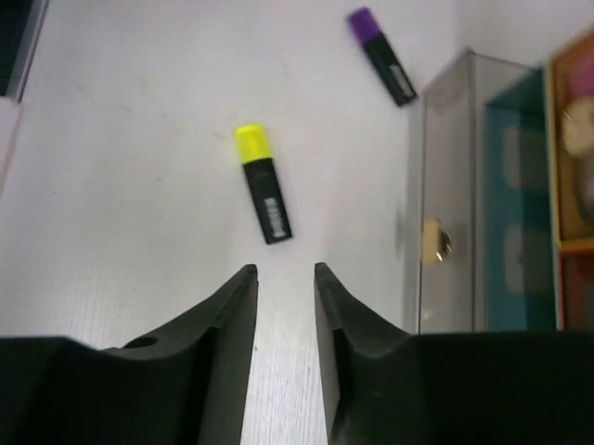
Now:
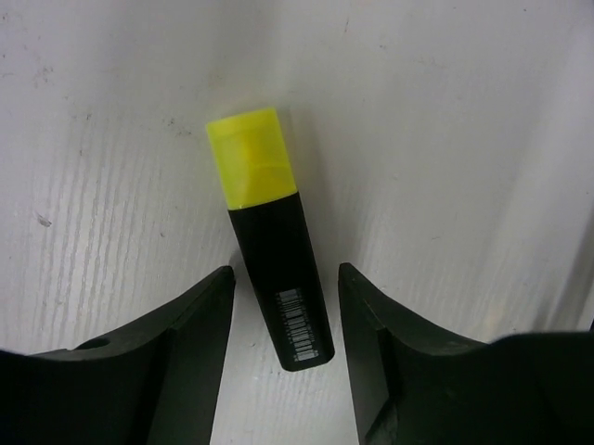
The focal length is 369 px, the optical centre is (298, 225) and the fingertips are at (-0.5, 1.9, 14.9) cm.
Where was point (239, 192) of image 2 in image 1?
[251, 153]
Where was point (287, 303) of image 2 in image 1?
[269, 205]
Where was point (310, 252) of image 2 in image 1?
[279, 184]
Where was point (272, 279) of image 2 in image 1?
[261, 193]
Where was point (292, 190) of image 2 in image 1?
[270, 156]
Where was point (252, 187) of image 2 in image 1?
[256, 151]
